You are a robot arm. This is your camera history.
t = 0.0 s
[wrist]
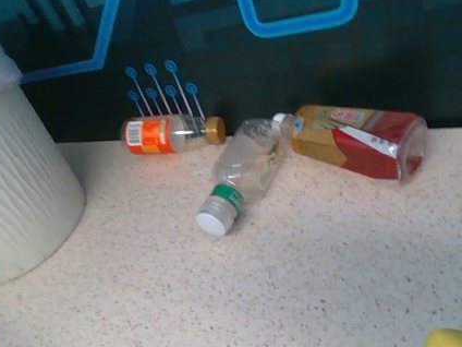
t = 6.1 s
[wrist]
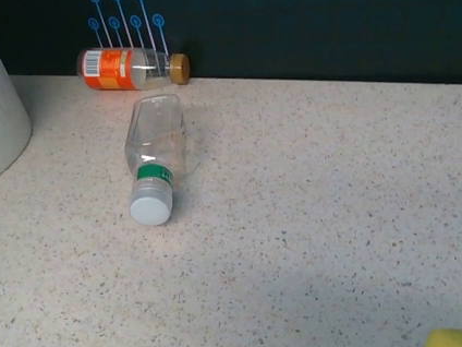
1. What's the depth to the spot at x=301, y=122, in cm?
50.3 cm
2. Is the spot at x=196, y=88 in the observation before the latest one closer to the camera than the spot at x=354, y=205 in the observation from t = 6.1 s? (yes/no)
No
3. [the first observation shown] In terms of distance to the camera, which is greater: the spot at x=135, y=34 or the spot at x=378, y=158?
The spot at x=135, y=34
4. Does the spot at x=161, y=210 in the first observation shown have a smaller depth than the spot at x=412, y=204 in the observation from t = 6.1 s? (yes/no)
No
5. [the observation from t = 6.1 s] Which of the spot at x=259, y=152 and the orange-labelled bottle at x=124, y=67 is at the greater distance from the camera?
The orange-labelled bottle at x=124, y=67
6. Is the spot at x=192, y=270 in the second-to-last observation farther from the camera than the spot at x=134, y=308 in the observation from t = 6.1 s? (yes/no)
Yes
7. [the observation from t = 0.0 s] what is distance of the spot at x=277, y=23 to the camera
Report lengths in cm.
51.4 cm
